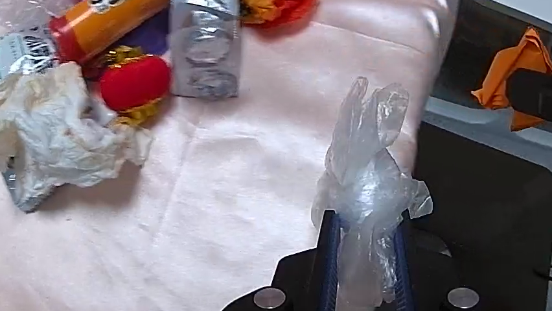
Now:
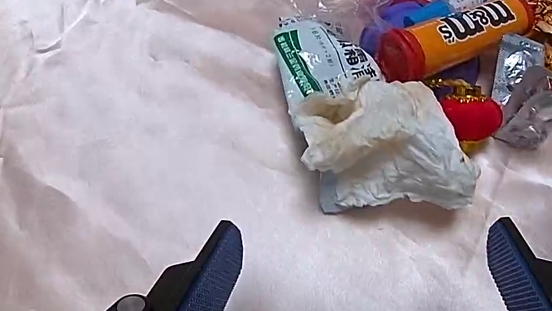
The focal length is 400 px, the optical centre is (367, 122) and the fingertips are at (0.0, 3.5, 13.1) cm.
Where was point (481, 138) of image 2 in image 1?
[147, 101]
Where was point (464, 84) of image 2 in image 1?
[124, 48]
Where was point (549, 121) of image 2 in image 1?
[220, 61]
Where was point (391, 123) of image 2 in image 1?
[3, 114]
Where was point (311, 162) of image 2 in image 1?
out of view
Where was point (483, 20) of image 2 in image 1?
out of view
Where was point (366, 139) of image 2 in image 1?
out of view
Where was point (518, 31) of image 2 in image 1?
out of view
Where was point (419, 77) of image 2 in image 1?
[75, 56]
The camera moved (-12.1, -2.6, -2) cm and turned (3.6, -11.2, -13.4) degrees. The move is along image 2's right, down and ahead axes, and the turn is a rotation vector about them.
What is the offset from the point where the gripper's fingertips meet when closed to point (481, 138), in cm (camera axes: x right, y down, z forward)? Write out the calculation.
Same point in image 1: (147, 101)
Lens distortion: too large to triangulate
Depth by eye ≈ 19.9 cm
Right of the camera = (x − centre x) × depth / focal length = (481 − 367) × 19.9 / 400 = 5.7 cm
Down from the camera = (y − centre y) × depth / focal length = (138 − 122) × 19.9 / 400 = 0.8 cm
Offset = (right, down, depth) − fingertips = (5.7, 0.8, 19.9) − (0.0, 3.5, 13.1) = (5.7, -2.7, 6.8) cm
Is that point where the fingertips would close? no
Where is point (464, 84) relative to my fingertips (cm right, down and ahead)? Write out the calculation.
Same point in image 1: (124, 48)
Lens distortion: too large to triangulate
Depth by eye ≈ 20.3 cm
Right of the camera = (x − centre x) × depth / focal length = (464 − 367) × 20.3 / 400 = 4.9 cm
Down from the camera = (y − centre y) × depth / focal length = (84 − 122) × 20.3 / 400 = -1.9 cm
Offset = (right, down, depth) − fingertips = (4.9, -1.9, 20.3) − (0.0, 3.5, 13.1) = (4.9, -5.4, 7.2) cm
Is that point where the fingertips would close? no
